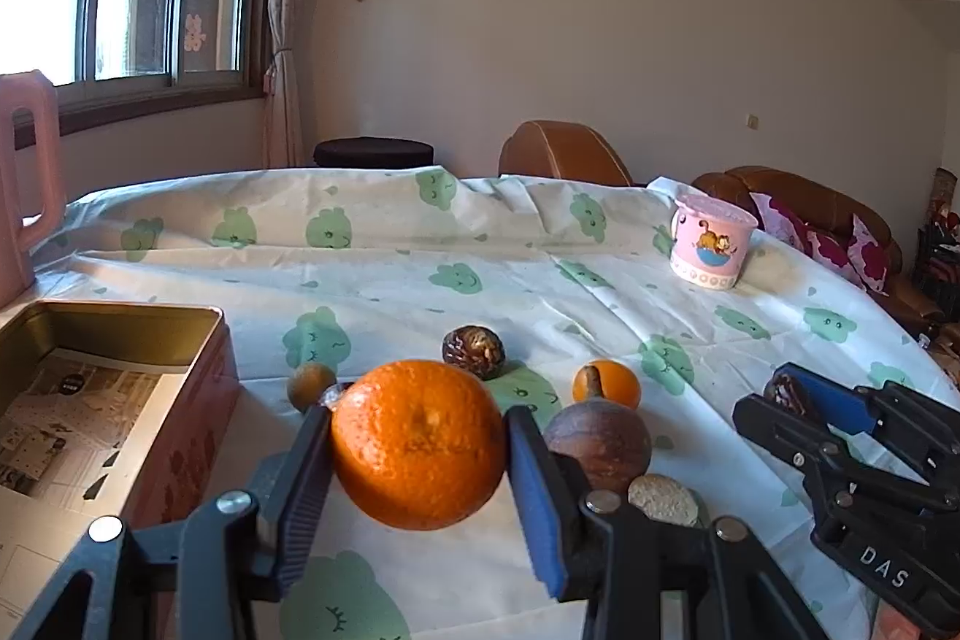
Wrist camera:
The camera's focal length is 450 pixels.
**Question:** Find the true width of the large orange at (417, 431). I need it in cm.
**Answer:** 4.1 cm

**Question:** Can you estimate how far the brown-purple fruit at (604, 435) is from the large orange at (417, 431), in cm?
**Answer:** 9.9 cm

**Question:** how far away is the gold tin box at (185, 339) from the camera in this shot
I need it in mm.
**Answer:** 225 mm

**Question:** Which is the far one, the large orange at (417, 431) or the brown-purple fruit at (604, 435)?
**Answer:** the brown-purple fruit

